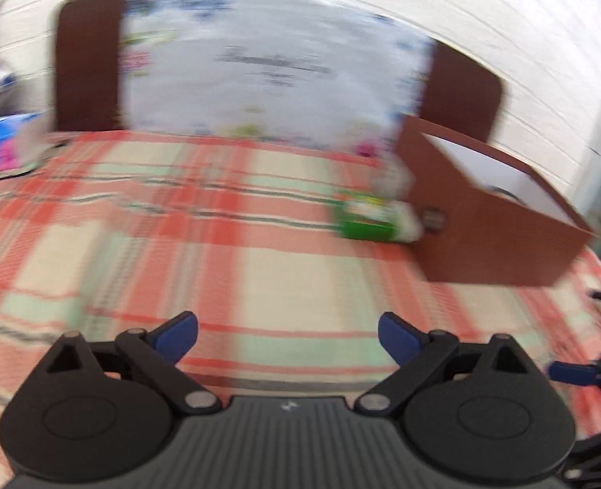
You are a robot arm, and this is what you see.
Prompt: I need to know which of the plaid cloth at (x=278, y=268) and the spot at (x=371, y=178) is farther from the camera.
Response: The spot at (x=371, y=178)

Prompt: Please identify which of the spot at (x=289, y=248) and the spot at (x=335, y=167) is nearest the camera.
Response: The spot at (x=289, y=248)

Prompt: Distance of the spot at (x=206, y=64) from the lens?
Response: 361 mm

Prompt: How far away from the viewer does the spot at (x=96, y=66) sit?
Response: 321 mm

